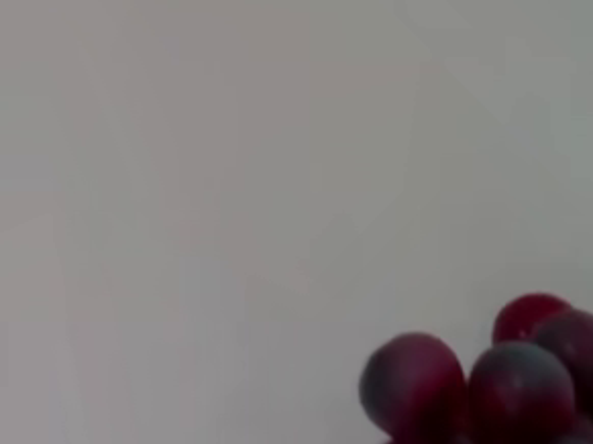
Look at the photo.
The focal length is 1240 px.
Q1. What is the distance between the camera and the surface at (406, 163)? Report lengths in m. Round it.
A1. About 0.29 m

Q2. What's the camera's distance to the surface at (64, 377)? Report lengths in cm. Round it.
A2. About 28 cm

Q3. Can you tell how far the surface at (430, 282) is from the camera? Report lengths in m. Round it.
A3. About 0.27 m

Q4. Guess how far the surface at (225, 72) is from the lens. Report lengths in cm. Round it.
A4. About 32 cm

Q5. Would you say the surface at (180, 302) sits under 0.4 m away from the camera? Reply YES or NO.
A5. YES

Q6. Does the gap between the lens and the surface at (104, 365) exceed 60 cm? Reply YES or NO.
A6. NO

